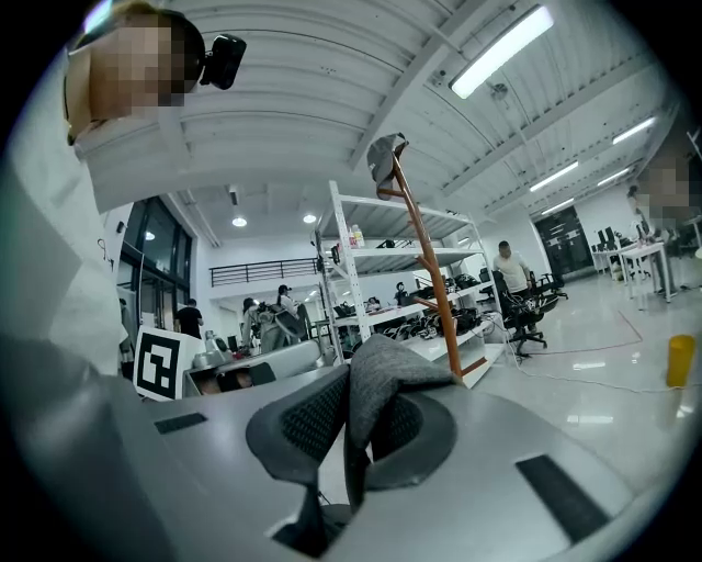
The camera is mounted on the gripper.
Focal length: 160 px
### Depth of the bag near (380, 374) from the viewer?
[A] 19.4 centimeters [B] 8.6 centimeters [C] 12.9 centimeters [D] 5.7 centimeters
B

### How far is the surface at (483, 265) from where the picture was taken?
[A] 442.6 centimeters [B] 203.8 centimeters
A

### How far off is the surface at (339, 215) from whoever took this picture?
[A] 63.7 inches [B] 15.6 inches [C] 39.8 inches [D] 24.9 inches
C

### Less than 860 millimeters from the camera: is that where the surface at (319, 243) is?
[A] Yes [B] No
B

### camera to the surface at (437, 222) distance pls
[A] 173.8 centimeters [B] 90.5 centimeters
A

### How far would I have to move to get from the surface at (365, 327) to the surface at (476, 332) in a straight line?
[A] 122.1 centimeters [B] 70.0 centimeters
A

